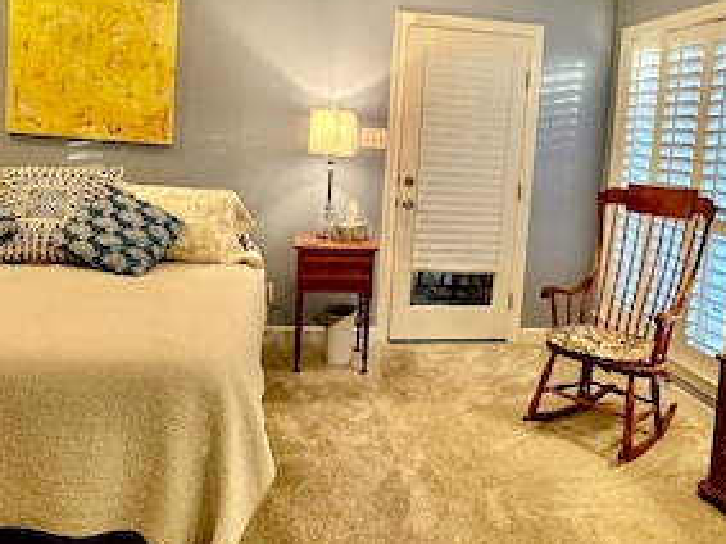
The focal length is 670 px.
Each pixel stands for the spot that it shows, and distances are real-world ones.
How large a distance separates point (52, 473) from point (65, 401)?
0.20m

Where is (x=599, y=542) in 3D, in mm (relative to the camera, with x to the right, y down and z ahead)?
(751, 832, 2192)

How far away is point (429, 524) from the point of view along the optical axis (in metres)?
2.26

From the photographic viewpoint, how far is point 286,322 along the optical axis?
156 inches

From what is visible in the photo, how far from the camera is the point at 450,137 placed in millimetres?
3855

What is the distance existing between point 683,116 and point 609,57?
34.1 inches

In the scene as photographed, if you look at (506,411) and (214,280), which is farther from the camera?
(506,411)

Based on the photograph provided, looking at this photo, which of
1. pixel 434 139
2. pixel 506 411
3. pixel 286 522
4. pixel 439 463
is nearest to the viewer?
pixel 286 522

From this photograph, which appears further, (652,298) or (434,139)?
(434,139)

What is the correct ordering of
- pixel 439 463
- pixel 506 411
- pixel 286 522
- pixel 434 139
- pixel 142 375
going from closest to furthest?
pixel 142 375 → pixel 286 522 → pixel 439 463 → pixel 506 411 → pixel 434 139

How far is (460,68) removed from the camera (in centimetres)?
378

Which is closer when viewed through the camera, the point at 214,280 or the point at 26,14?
the point at 214,280

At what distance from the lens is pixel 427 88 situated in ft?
12.4

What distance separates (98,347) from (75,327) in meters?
0.18

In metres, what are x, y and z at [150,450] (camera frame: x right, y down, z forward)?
(-0.56, 0.46, 1.87)

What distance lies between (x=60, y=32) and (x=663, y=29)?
3.20m

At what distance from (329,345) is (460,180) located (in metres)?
1.22

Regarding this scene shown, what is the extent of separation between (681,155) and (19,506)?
10.2 feet

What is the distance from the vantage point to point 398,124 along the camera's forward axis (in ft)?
12.4

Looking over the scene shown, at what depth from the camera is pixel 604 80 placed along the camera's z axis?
394 centimetres

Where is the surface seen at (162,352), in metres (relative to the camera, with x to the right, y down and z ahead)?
(-0.53, 0.20, 1.87)

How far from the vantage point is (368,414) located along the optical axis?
10.1 ft

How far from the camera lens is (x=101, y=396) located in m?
1.81
